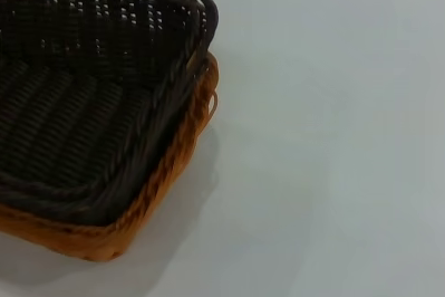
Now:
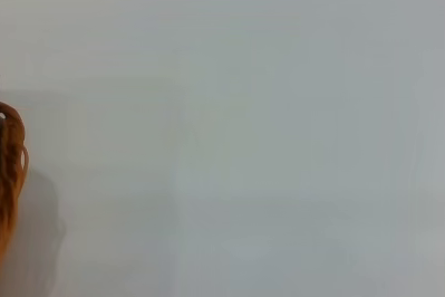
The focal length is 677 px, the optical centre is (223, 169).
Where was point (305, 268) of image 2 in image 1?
[437, 295]
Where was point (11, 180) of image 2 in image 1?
[196, 120]
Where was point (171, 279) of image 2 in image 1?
[303, 261]
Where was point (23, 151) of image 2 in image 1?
[214, 97]
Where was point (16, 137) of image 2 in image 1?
[210, 83]
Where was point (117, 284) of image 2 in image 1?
[252, 248]
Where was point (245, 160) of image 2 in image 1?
[405, 173]
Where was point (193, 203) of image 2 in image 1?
[343, 198]
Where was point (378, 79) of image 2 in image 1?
out of view
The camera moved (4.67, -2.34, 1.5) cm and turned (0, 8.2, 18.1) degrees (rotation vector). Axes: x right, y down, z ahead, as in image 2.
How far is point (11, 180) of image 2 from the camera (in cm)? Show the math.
Match in image 1: (196, 120)
Lens distortion: small
Corrected for the turn = (196, 120) rotated by (0, -8.2, -18.1) degrees = (85, 146)
Shift in x = 85 - 11 = 74 px
Pixels from centre = 85 - 223 = -138 px
Depth = (focal length * move right - pixels from centre * move ahead) / shift = (677 * 4.67 - (-138) * 1.5) / 74 = (3161.59 - (-207)) / 74 = 3368.59 / 74 = 45.5 cm
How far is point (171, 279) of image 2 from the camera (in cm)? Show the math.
Match in image 1: (303, 261)
Lens distortion: small
Corrected for the turn = (303, 261) rotated by (0, -8.2, -18.1) degrees = (232, 246)
Shift in x = 232 - 171 = 61 px
Pixels from centre = 232 - 223 = 9 px
Depth = (focal length * move right - pixels from centre * move ahead) / shift = (677 * 4.67 - 9 * 1.5) / 61 = (3161.59 - 13.5) / 61 = 3148.09 / 61 = 51.6 cm
